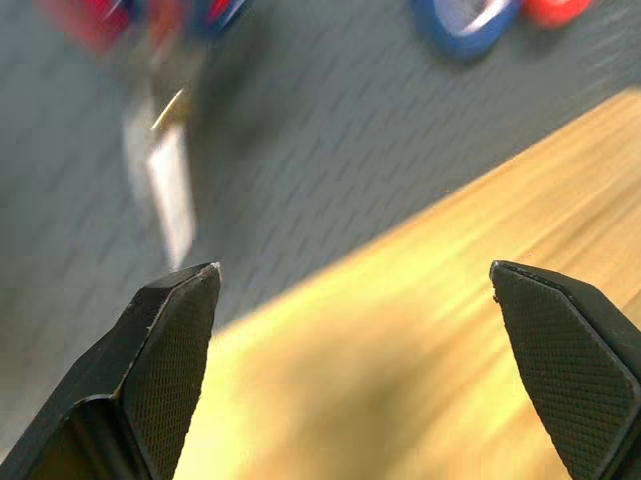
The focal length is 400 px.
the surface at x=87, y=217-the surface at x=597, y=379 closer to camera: the surface at x=597, y=379
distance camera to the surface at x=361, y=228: 359 mm
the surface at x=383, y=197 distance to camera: 370 mm
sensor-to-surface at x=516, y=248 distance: 341 mm
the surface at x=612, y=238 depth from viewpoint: 343 mm
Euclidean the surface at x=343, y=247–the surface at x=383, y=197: 62 mm
